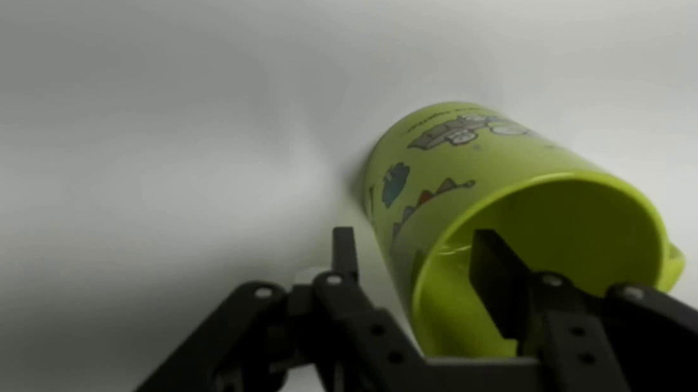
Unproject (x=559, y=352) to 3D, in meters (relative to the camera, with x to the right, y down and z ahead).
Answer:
(0.041, 0.030, 0.091)

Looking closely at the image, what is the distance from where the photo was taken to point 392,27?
0.202 meters

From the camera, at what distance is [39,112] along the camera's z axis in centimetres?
19.4

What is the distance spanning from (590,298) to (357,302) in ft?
0.212

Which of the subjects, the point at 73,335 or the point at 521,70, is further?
the point at 73,335

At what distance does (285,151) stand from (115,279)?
0.357 ft

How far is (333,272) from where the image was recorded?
130 mm

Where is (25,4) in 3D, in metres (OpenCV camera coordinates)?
(-0.125, -0.074, 0.177)

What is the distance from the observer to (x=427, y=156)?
0.582 feet

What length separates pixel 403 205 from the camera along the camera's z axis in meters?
0.171

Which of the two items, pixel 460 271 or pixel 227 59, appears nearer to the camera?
pixel 227 59

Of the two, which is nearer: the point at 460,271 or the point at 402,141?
the point at 402,141

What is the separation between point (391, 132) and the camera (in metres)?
0.213

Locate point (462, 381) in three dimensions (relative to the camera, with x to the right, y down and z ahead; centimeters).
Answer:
(2.2, 3.6, 9.2)

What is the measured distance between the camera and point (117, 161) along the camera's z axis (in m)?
0.207

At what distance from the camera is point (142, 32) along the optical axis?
187mm

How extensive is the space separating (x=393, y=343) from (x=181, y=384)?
0.041m

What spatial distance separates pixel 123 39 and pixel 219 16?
0.131ft

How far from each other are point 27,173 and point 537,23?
0.236 m

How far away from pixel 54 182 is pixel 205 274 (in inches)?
3.20

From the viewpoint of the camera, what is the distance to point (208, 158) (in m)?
0.213
